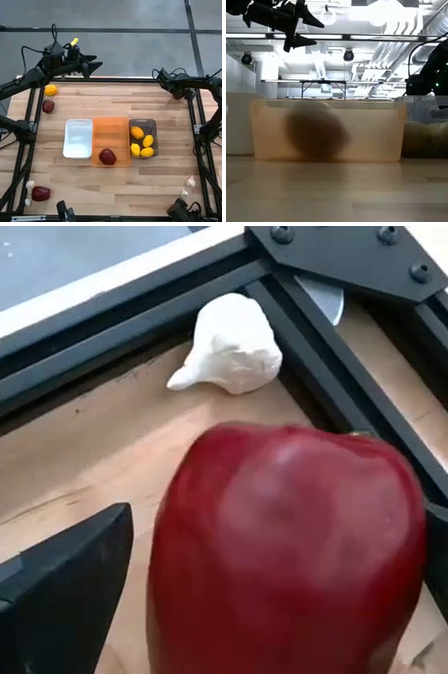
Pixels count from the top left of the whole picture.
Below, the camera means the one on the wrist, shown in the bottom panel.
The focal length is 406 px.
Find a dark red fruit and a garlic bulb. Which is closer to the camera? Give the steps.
Dark red fruit: pixel (285, 562), depth ≈ 8.3 cm
Garlic bulb: pixel (228, 344), depth ≈ 13.5 cm
Compare the depths: 8.3 < 13.5
Answer: dark red fruit
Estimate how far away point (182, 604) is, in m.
0.090
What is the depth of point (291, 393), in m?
0.156
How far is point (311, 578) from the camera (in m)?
0.082
